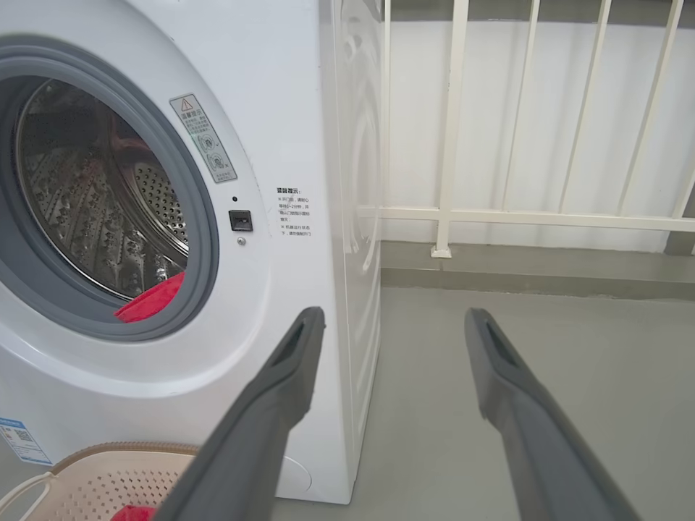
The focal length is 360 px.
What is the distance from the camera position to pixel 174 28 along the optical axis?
31.2 cm

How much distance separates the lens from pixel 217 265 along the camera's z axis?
0.420 meters

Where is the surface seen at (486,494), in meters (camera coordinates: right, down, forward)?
(0.233, 0.398, 0.548)

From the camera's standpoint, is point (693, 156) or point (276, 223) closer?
point (276, 223)

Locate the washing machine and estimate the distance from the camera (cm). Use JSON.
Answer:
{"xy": [282, 73], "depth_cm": 30.9}

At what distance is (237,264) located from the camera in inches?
16.16

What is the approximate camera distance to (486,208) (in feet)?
4.333

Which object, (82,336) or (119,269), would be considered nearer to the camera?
(82,336)

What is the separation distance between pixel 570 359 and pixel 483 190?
0.691 metres

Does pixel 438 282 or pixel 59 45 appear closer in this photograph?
pixel 59 45

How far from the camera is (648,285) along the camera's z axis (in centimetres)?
106.6

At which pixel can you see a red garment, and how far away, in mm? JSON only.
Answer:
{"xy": [151, 300], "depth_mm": 481}

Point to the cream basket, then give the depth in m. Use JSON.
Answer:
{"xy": [101, 484], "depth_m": 0.533}

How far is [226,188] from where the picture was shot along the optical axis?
37.8 cm

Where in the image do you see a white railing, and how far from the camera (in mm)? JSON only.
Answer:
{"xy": [571, 216], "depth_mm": 1189}

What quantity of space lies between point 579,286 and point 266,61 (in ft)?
3.952

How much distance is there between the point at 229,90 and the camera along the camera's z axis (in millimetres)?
322

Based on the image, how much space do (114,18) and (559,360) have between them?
3.336ft

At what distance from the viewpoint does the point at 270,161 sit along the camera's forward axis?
33.9 cm

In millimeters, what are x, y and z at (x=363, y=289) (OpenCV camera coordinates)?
(24, 47, 564)

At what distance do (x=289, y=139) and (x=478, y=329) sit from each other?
280 mm
